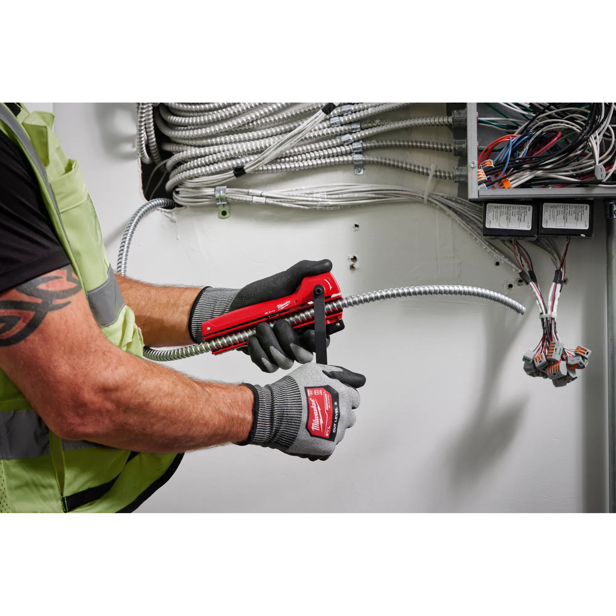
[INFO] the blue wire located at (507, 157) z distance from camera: 4 feet
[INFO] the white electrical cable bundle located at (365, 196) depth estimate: 5 feet
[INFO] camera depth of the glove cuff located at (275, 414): 3 feet
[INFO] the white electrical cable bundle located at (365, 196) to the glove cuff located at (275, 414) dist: 2 feet
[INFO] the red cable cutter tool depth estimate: 4 feet
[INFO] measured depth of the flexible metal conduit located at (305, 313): 4 feet
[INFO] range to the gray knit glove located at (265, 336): 4 feet
